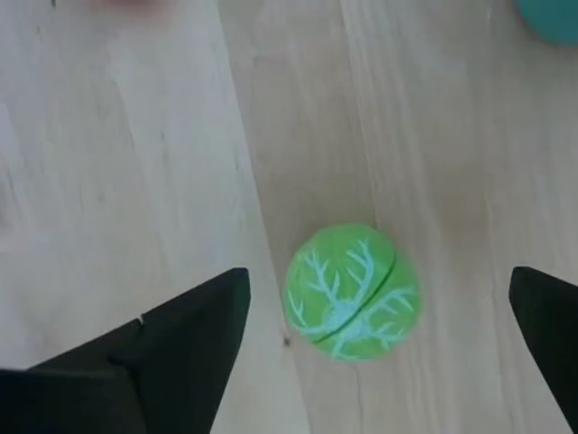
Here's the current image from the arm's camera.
The green ball at (351,306): offset from the fingertips, in the hand frame? Reply in plain English.
Answer:
0.4 inches left, 0.6 inches down and 0.6 inches forward to reach the green ball at (351,306).
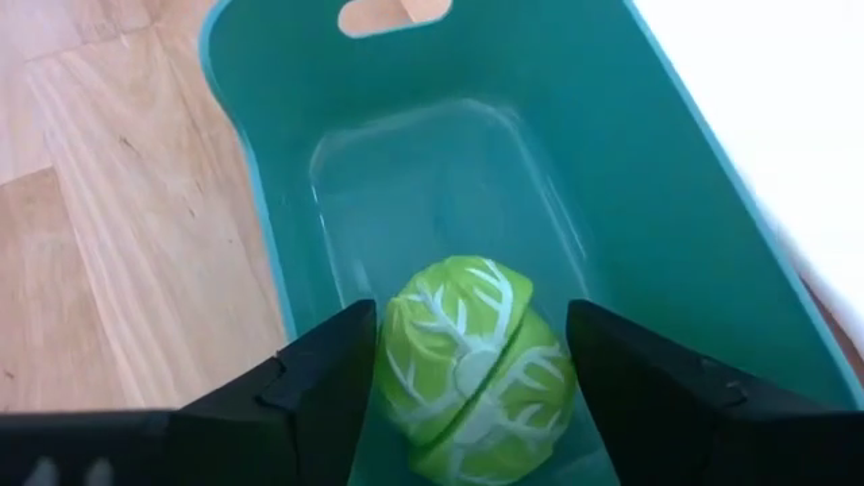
The tupperware at (675,176): offset from the fingertips, in the hand frame? Reply in plain English.
Answer:
1.9 inches right, 1.4 inches up and 0.4 inches forward to reach the tupperware at (675,176).
